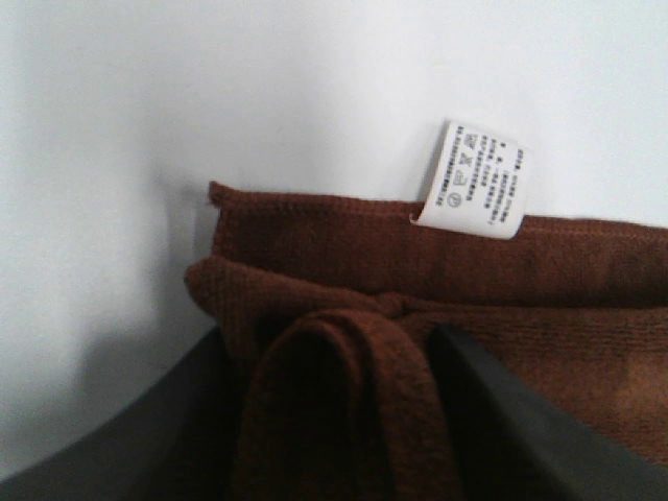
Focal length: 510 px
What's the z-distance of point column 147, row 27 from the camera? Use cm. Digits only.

12.4

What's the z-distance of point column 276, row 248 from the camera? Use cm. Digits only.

12.5

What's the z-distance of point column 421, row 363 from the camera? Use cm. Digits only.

9.5

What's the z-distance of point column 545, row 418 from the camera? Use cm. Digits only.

8.0

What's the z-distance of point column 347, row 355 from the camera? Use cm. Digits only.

9.6

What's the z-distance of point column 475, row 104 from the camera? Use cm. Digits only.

14.7

